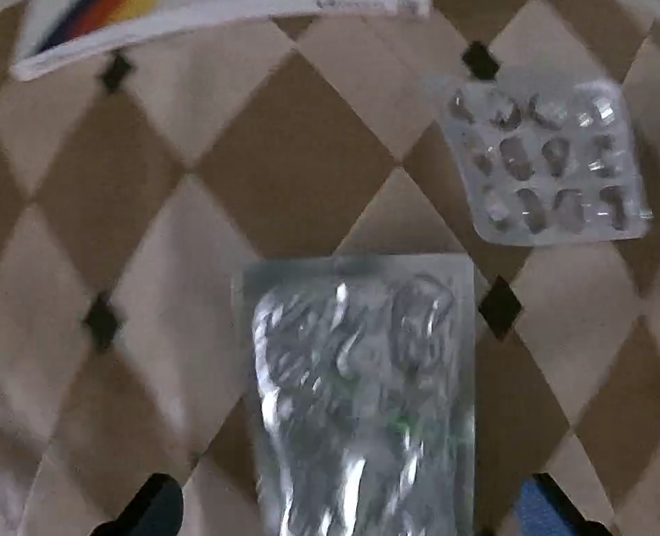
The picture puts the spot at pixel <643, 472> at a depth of 0.13 m.
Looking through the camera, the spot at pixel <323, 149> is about 0.13 m away.
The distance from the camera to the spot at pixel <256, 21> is 0.14 m.
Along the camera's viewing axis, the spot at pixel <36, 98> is 0.13 m out.
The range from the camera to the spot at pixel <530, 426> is 0.13 m.
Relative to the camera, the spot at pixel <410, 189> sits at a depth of 0.14 m.
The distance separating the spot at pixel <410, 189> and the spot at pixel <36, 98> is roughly 0.16 m.
